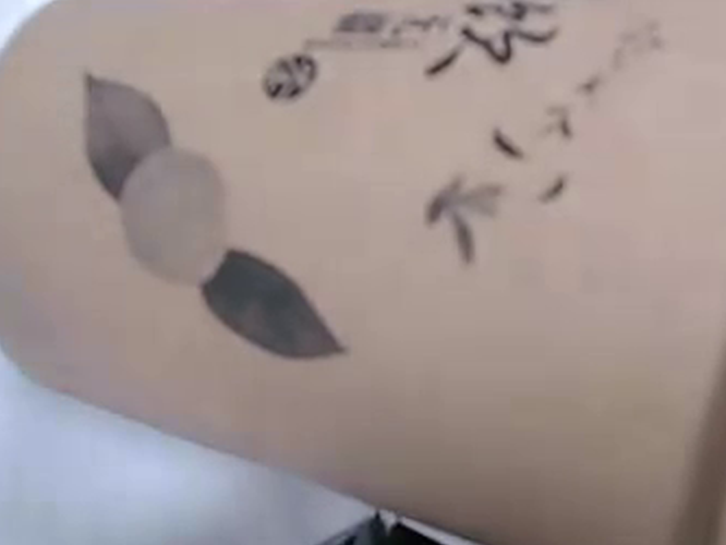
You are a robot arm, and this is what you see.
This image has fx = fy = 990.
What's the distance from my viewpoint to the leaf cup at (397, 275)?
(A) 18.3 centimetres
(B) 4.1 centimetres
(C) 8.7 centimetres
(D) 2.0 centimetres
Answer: C
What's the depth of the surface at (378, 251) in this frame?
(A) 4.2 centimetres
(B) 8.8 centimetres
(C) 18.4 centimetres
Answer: B
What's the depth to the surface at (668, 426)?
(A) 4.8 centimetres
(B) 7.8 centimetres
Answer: B
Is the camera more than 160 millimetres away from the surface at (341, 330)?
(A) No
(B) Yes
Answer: A
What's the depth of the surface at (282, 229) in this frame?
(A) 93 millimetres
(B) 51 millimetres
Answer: A
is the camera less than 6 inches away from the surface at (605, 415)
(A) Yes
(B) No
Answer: A
